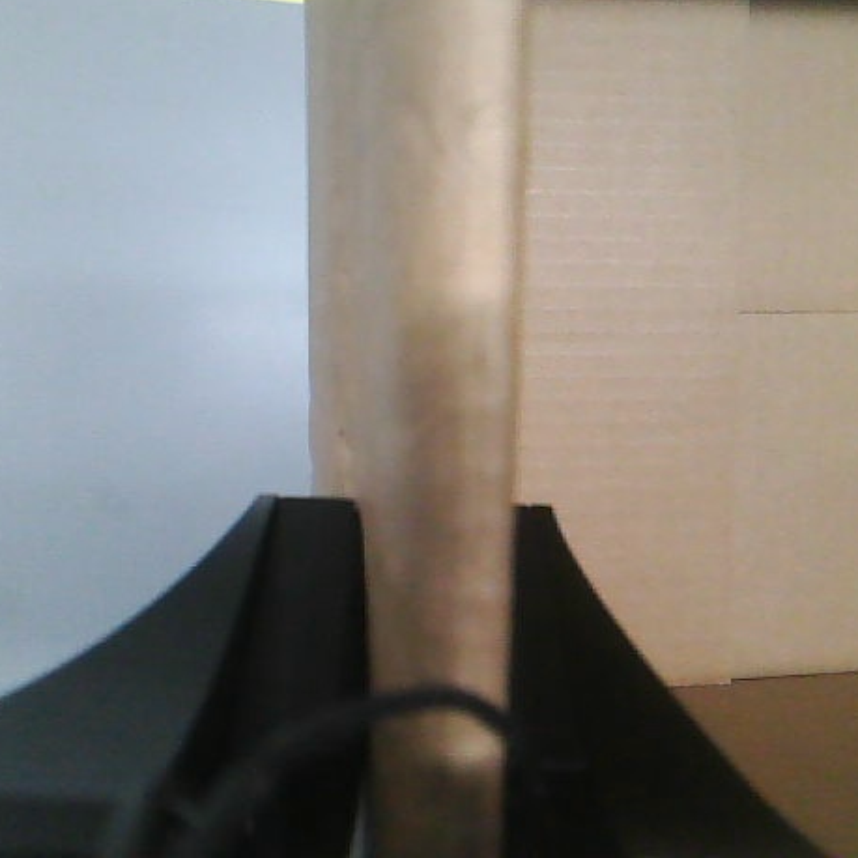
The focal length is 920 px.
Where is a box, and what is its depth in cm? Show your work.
Location: (743, 335)
Edges: (760, 6), (760, 675)
Span in the image = 675 - 6 = 669 px
Actual span: about 23.3 cm
Distance = focal length * actual span / span in the image = 920 * 23.3 / 669 = 32.0 cm
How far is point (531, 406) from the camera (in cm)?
30.5
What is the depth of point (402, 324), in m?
0.091
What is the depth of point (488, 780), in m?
0.085
